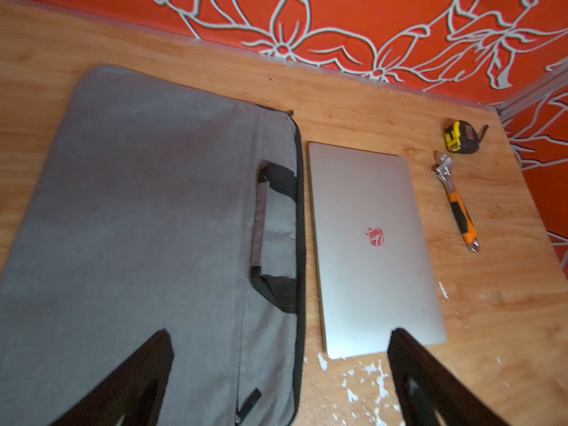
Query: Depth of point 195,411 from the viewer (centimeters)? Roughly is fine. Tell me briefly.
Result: Estimated at 23 cm.
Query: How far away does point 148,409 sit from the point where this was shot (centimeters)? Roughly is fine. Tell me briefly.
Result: Roughly 8 cm from the viewpoint.
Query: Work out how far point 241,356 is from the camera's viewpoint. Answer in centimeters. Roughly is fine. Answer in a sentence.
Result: The camera is 26 cm from point 241,356.
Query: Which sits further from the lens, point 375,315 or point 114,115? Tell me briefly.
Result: point 375,315
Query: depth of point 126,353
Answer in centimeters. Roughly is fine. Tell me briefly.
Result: Looks like 22 cm.
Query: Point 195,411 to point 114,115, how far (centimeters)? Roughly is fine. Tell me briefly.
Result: ~32 cm
